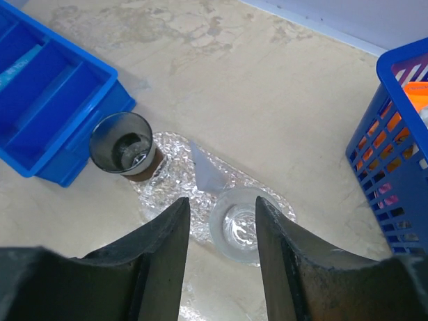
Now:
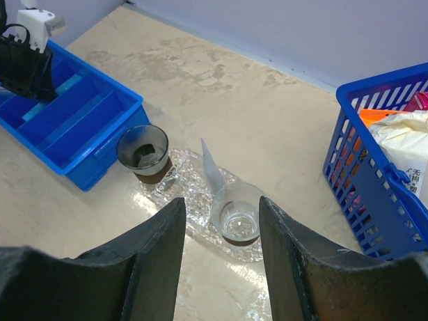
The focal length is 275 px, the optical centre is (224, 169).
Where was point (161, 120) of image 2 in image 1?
[147, 96]
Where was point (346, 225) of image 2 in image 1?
[374, 220]
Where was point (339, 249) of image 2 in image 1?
on the gripper
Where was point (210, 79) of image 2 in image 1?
[204, 38]
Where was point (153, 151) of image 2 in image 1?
[138, 139]
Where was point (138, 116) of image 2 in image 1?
[117, 94]
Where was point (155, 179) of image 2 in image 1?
[143, 176]
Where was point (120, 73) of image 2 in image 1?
[94, 35]
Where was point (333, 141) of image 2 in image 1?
[364, 124]
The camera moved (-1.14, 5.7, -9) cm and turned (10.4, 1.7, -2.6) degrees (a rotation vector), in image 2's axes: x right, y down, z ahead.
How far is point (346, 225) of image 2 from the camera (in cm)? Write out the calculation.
Same point in image 1: (374, 220)
Lens distortion: small
With the camera's turn undone = (374, 220) rotated by (-10.4, -1.7, 2.6) degrees = (368, 280)
Shift in y = 280 - 225 = 55 px
Pixels from centre = 280 - 169 = 111 px
Depth = (focal length × move down - pixels from centre × move ahead) / shift = (275 × 5.7 - 111 × (-9)) / 55 = (1567.5 - (-999)) / 55 = 2566.5 / 55 = 46.7 cm
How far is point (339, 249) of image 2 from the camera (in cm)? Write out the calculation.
Same point in image 1: it moves with the camera, so can't triangulate
Depth by eye ≈ 7.8 cm
